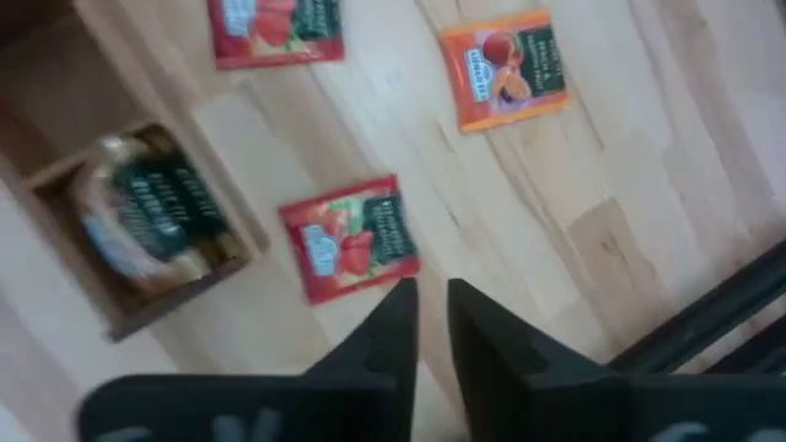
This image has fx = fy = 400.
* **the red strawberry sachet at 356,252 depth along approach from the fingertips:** 5.3 in
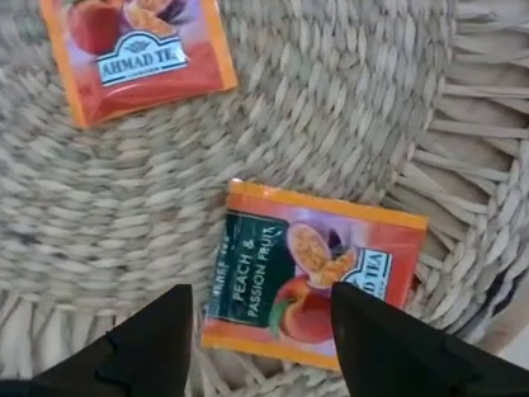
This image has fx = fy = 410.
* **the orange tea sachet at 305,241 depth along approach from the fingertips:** 2.0 in
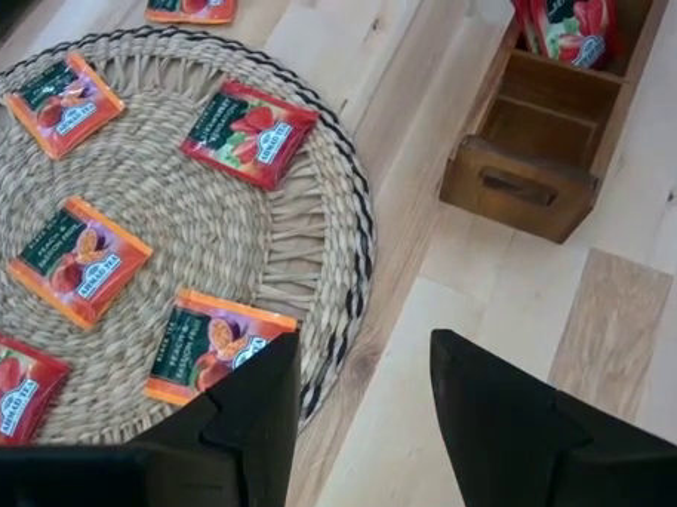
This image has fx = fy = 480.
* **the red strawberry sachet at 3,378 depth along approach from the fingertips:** 5.9 in
